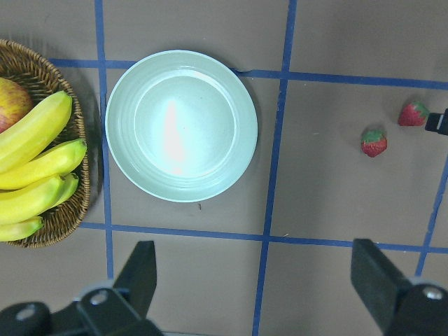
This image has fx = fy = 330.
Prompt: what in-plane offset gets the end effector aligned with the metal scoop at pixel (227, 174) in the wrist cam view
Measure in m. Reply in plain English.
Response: No metal scoop in view, so I can't say.

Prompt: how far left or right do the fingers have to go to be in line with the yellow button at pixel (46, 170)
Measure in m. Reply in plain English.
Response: I can't spot any yellow button.

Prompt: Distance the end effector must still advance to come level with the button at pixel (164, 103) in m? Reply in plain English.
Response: I don't see any button in this image.

